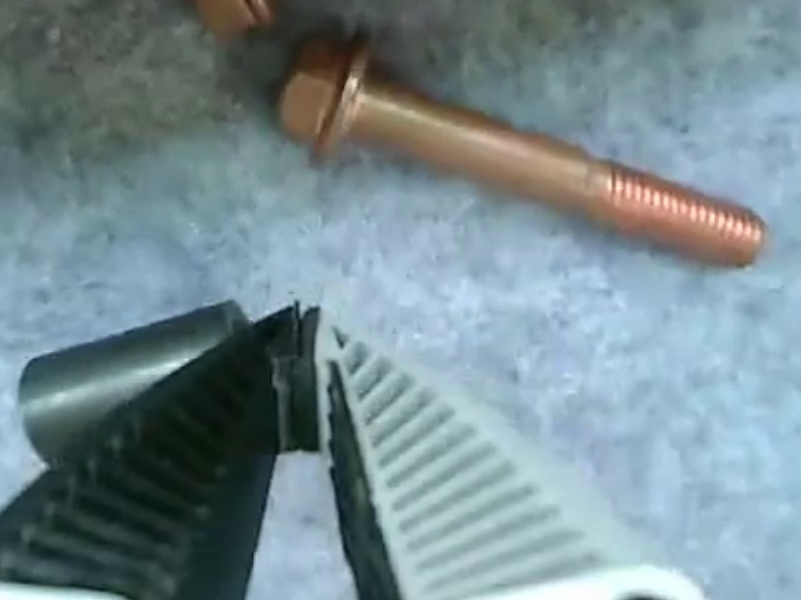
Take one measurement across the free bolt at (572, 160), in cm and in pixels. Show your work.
Physical size ≈ 7.1 cm
Edge pixels: (287, 84), (742, 206)
Size in pixels = √((742 − 287)² + (206 − 84)²) = 471 px
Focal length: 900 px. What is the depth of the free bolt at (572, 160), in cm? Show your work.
Depth = focal length × physical size ÷ size in pixels = 900 × 7.1 ÷ 471 = 13.6 cm
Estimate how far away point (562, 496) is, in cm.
8.9
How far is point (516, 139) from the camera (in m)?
0.13
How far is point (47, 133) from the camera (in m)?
0.14
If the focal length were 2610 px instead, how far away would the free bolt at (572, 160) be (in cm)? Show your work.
Depth = focal length × physical size ÷ size in pixels = 2610 × 7.1 ÷ 471 = 39.3 cm
